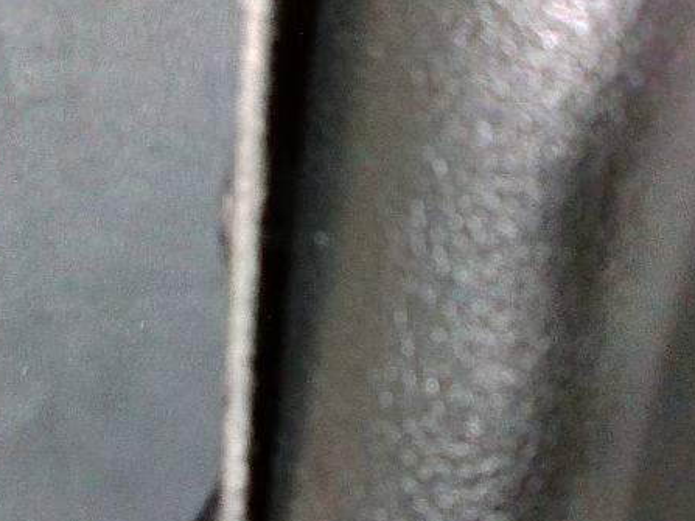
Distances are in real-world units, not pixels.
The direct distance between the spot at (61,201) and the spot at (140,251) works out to 23 mm.
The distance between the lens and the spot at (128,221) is 242 mm.
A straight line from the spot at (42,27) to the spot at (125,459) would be 113 mm long.
